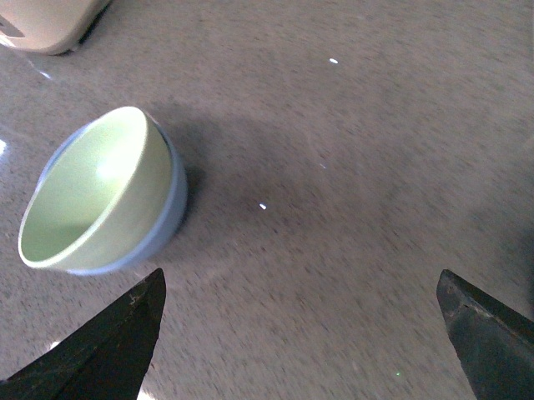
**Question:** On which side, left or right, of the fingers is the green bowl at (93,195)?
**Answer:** left

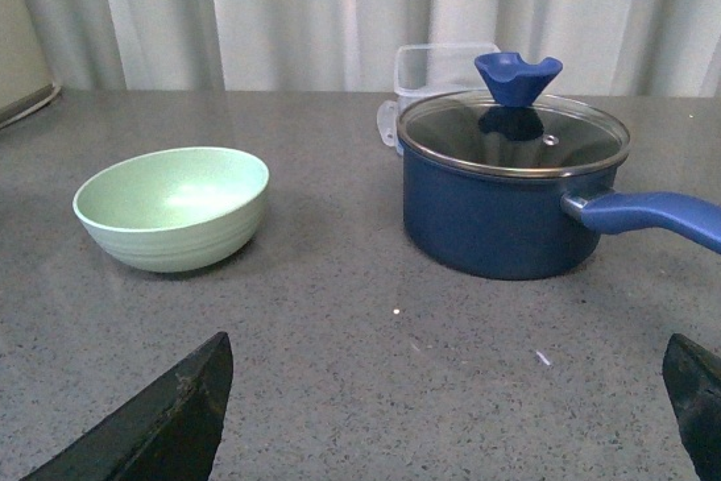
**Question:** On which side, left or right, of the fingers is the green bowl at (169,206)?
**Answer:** left

